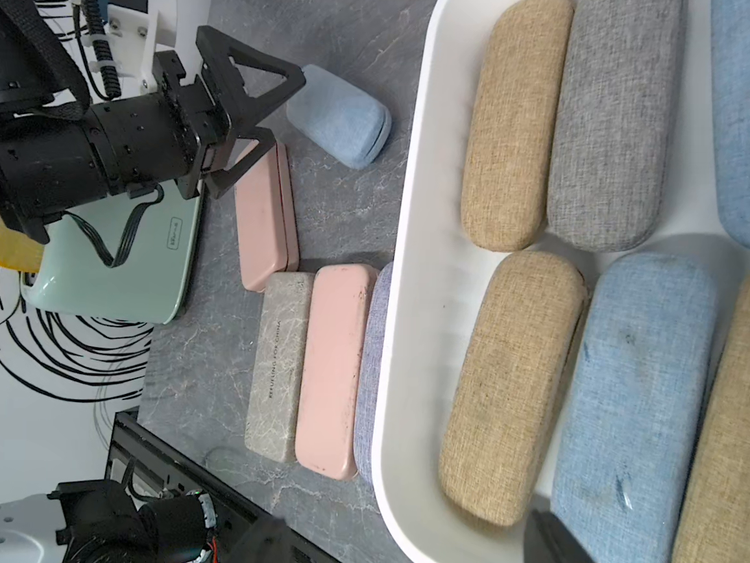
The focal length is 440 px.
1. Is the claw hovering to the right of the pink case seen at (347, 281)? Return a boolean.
True
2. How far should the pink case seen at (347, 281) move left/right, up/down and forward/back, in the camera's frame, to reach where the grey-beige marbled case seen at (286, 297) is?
63 mm left, then 14 mm down, then 42 mm forward
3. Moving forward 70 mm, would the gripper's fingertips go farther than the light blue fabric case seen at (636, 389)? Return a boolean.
False
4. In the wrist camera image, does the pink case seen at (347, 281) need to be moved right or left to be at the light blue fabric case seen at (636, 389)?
Right
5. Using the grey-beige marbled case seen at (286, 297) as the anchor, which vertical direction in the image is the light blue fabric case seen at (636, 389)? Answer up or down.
Down
